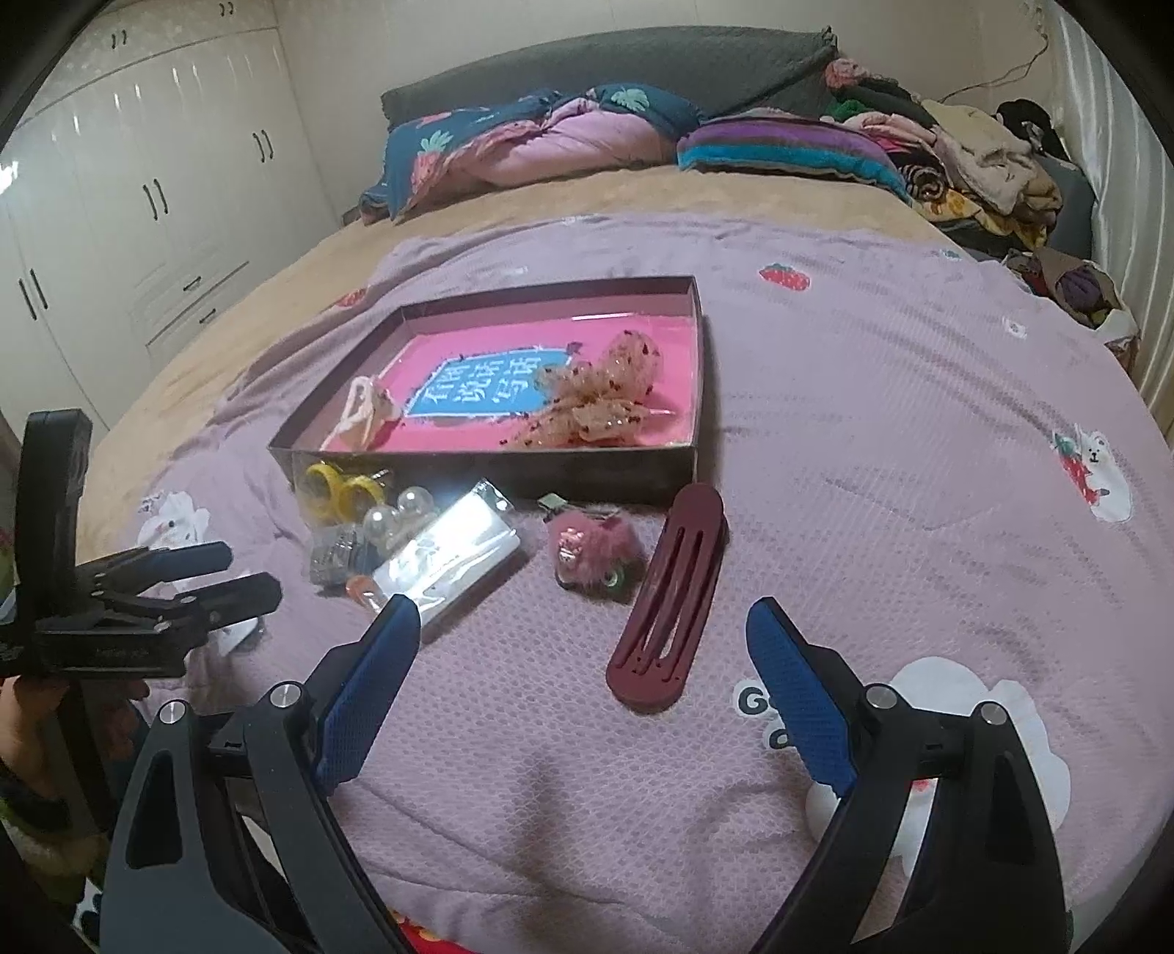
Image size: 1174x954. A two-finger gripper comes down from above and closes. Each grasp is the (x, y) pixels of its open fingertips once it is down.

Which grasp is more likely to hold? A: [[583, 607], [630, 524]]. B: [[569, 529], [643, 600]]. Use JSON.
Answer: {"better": "A", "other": "finger_hits_object"}

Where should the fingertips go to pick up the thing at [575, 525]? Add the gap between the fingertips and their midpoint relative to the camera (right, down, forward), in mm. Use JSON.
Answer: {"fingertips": [[522, 575], [661, 522]], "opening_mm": 71, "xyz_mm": [4, 32, 212]}

